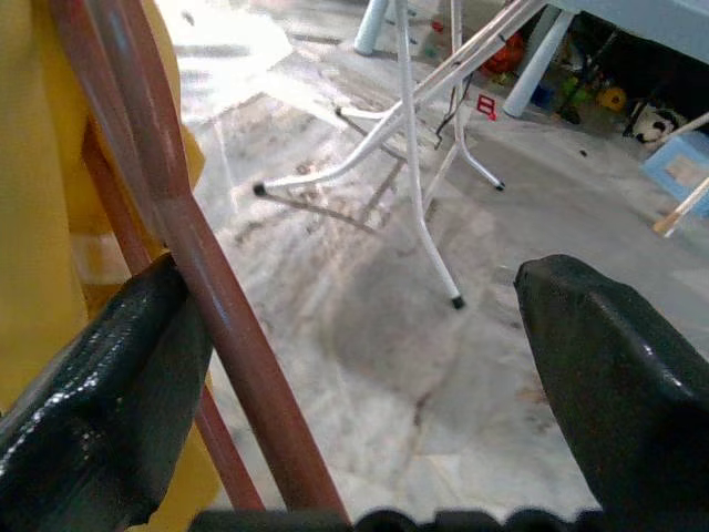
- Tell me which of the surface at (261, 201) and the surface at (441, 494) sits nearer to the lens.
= surface at (441, 494)
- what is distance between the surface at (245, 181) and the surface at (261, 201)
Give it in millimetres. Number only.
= 83
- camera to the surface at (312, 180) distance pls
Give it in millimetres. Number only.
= 1127
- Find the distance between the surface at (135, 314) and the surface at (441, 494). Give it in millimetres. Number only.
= 873
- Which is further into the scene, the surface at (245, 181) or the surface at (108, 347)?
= surface at (245, 181)
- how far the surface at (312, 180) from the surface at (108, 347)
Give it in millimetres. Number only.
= 1087
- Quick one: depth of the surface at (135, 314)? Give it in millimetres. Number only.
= 69
